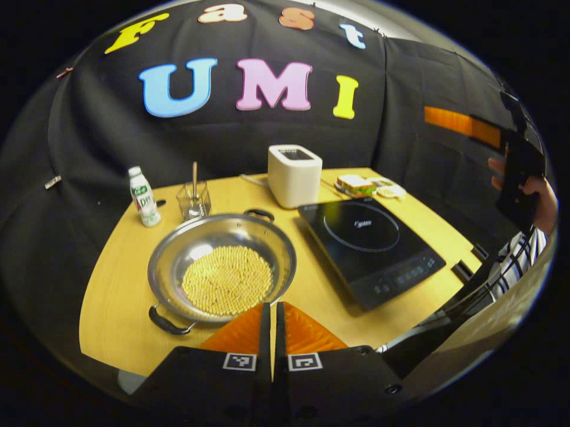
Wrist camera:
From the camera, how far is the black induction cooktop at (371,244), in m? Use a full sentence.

In this image, the depth of the black induction cooktop at (371,244) is roughly 0.371 metres.

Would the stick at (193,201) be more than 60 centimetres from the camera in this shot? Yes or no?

no

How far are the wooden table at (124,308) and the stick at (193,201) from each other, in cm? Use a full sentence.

The distance from the wooden table at (124,308) to the stick at (193,201) is 34.8 centimetres.

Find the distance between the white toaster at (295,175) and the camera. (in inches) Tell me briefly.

The depth of the white toaster at (295,175) is 20.2 inches.

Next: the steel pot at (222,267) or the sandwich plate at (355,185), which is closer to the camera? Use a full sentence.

Comparing how far the steel pot at (222,267) and the sandwich plate at (355,185) are from the camera, the nearer is the steel pot.

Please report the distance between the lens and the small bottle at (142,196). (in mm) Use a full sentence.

The small bottle at (142,196) lies at roughly 415 millimetres from the camera.

